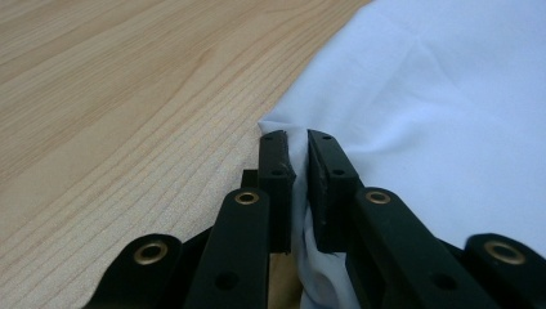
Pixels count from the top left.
Of the pair pixel (215, 77) and pixel (152, 155), the one farther out is pixel (215, 77).
Of the pair pixel (513, 39) and pixel (86, 126), the one farther out is pixel (513, 39).
Of the pair pixel (54, 191) and pixel (502, 32), the one farther out is pixel (502, 32).
The camera sees the white fabric seen at (417, 97) at a depth of 12.4cm.
